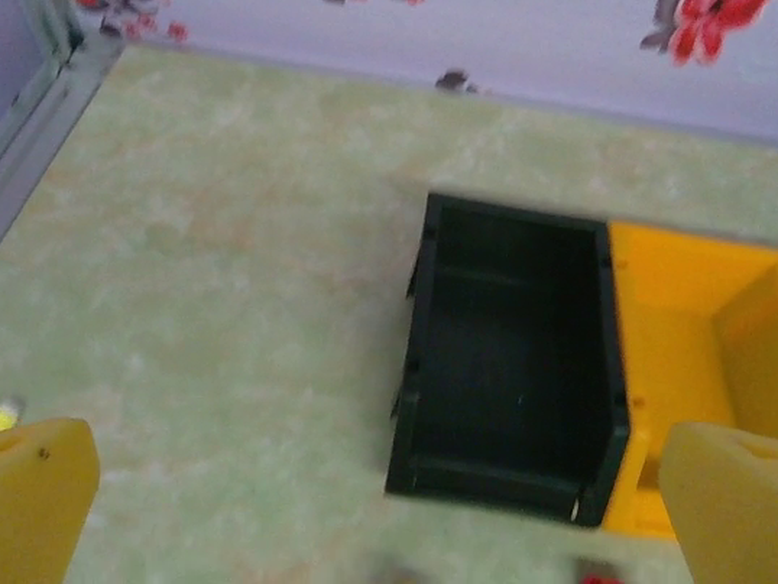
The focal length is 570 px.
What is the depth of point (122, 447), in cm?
34.3
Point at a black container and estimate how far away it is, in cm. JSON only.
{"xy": [509, 409], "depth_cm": 37.3}
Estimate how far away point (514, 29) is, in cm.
52.1
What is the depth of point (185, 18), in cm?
56.1
